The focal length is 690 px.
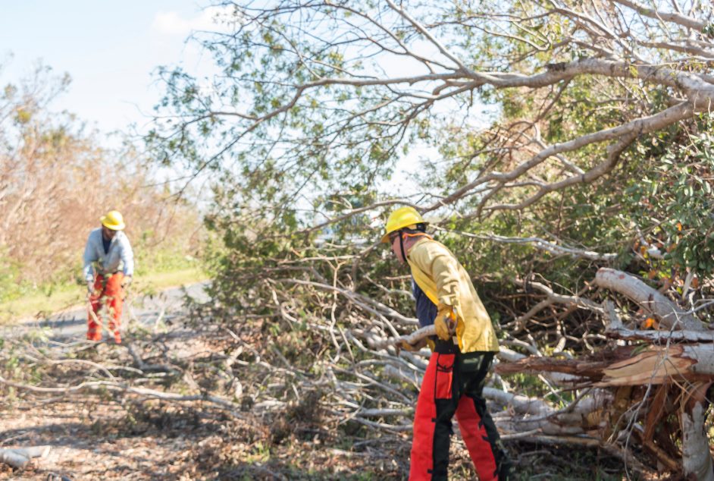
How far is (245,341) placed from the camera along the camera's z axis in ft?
26.6

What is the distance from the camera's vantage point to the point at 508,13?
25.0 feet

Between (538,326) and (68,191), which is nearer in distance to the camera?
(538,326)

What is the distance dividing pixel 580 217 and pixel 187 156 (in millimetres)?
4377

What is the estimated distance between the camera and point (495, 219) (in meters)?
8.31

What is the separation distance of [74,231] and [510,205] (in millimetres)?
13021

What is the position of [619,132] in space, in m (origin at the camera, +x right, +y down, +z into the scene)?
(2.49, -1.02, 6.52)

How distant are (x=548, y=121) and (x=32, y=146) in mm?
12854

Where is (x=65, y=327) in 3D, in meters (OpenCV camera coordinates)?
(-4.54, 1.35, 10.73)

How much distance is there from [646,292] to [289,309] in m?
3.96

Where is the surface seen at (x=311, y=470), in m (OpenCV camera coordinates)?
(-0.34, 1.74, 5.23)

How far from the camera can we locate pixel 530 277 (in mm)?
7969

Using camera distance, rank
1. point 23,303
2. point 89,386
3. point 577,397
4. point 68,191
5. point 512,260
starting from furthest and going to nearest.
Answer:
point 68,191
point 23,303
point 512,260
point 89,386
point 577,397

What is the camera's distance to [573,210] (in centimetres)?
787

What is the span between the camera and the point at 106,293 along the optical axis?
852 centimetres

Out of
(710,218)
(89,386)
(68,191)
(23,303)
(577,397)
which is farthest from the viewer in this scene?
(68,191)

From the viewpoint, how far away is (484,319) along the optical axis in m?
4.62

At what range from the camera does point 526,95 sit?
27.9 feet

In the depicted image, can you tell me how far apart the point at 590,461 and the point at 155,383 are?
464 cm

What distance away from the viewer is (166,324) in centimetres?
809

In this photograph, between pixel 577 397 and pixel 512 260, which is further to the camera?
pixel 512 260

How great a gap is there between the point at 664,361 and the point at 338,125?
15.3 feet

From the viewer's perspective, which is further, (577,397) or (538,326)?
(538,326)
